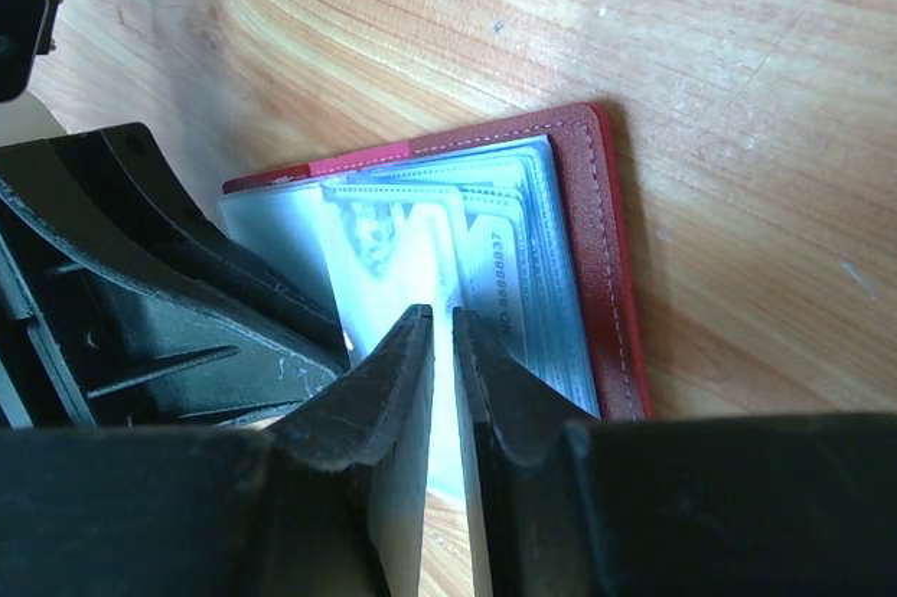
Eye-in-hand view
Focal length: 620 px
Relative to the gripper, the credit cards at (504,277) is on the right.
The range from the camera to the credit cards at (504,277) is 6 inches.
